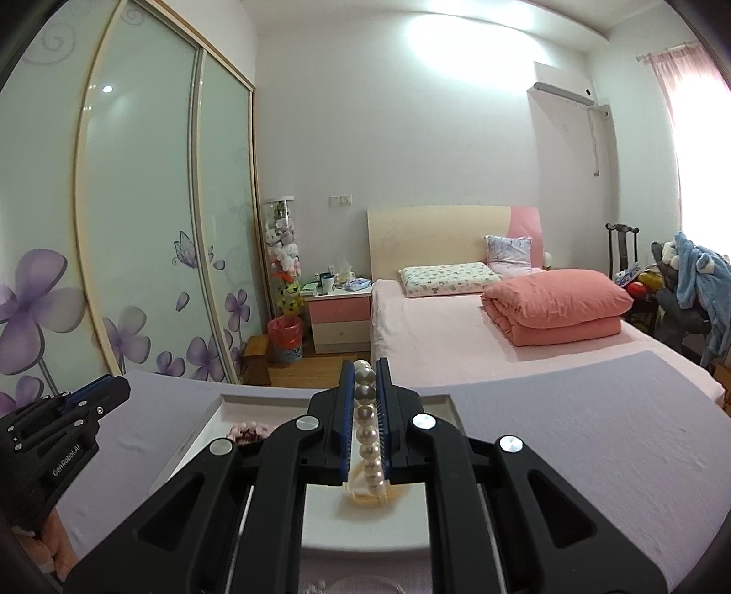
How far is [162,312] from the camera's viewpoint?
40.94 inches

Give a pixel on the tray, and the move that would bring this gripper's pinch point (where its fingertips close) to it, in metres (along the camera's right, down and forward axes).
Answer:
[198,438], offset (-0.215, 0.146, 0.154)

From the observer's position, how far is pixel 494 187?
2043 millimetres

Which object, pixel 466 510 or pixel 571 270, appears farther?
pixel 571 270

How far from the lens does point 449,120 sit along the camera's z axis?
1910mm

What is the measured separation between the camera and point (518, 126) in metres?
1.879

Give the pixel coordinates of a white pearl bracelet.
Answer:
(369, 438)

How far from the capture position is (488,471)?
0.205 ft

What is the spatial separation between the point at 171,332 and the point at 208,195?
82.5 cm

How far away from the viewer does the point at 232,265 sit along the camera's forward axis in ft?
5.630

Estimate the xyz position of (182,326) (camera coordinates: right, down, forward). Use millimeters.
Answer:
(-901, 148, 1184)

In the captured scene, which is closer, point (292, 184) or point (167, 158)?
point (167, 158)

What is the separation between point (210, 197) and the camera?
1.434 meters

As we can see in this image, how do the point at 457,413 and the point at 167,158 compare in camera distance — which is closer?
the point at 457,413

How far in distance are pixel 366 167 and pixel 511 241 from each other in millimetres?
1286

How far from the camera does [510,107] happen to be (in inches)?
72.13

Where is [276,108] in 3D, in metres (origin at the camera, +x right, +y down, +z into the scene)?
(-0.746, -1.589, 1.902)

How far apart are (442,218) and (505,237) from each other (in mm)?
540

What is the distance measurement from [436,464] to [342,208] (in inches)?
86.96
